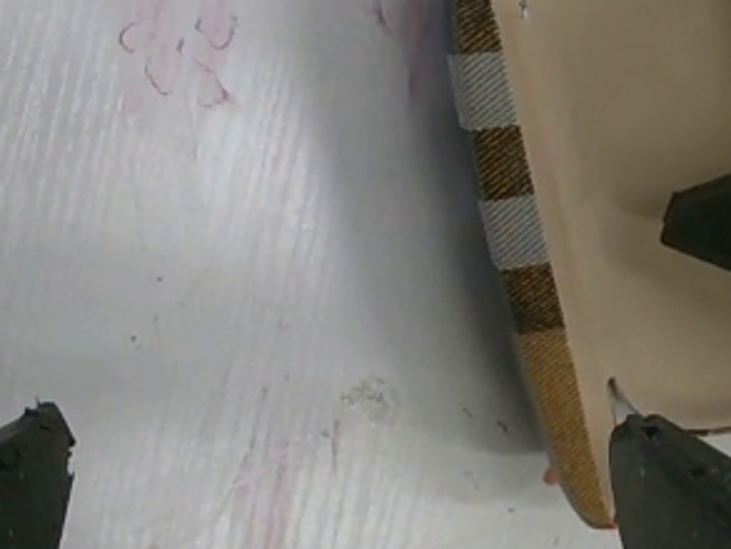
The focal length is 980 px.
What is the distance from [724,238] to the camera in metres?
0.248

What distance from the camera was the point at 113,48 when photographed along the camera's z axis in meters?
0.225

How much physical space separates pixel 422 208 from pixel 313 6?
6.0 cm

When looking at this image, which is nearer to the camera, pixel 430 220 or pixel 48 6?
pixel 48 6

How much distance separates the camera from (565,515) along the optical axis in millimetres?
301

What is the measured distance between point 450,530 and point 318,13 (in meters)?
0.148

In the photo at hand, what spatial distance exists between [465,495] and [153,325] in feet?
0.349

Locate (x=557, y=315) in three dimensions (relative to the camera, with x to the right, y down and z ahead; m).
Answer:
(0.046, 0.010, 0.232)

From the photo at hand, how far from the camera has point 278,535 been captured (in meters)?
0.255

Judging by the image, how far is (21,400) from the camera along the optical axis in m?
0.221

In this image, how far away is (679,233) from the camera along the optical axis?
0.252 metres

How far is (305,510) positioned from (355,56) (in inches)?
4.70

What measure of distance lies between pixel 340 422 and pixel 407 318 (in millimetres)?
34

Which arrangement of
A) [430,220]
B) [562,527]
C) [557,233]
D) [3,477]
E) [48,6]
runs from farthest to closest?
[562,527]
[430,220]
[557,233]
[48,6]
[3,477]

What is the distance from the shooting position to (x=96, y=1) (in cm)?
22.2

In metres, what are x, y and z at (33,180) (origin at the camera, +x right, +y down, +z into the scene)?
(-0.074, -0.021, 0.219)

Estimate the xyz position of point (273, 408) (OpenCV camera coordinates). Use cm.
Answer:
(-2.4, 3.4, 25.1)

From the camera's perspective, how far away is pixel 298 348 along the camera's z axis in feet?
0.829

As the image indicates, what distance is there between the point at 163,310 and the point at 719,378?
15.8cm

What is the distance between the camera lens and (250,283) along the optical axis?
9.66 inches

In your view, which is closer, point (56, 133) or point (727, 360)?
point (56, 133)

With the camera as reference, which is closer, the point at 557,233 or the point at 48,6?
the point at 48,6

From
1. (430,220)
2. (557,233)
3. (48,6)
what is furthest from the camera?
(430,220)
